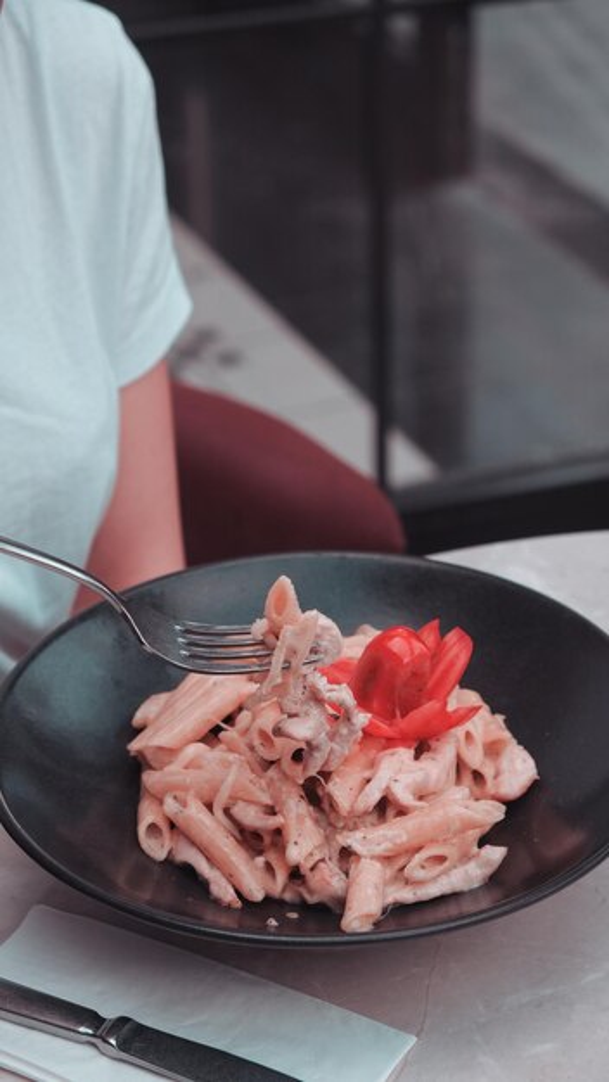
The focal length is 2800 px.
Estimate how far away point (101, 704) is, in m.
1.196
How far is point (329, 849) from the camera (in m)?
1.092
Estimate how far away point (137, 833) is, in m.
1.120
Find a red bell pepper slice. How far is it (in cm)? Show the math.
Location: (391, 673)
Edges: (374, 712), (410, 628)
Span in the image = √((410 - 374)² + (712 - 628)²) = 91 px
True span ≈ 3.7 cm
Depth = focal length × true span / span in the image = 2800 × 3.7 / 91 = 113.8 cm
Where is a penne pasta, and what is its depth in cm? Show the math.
Location: (322, 776)
Edges: (128, 749), (516, 797)
Span in the image = √((516 - 128)² + (797 - 749)²) = 391 px
True span ≈ 15.4 cm
Depth = focal length × true span / span in the image = 2800 × 15.4 / 391 = 110.3 cm
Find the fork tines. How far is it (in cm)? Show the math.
Location: (225, 647)
Edges: (179, 638), (314, 662)
Span in the image = √((314 - 179)² + (662 - 638)²) = 137 px
True span ≈ 5.6 cm
Depth = focal length × true span / span in the image = 2800 × 5.6 / 137 = 114.5 cm
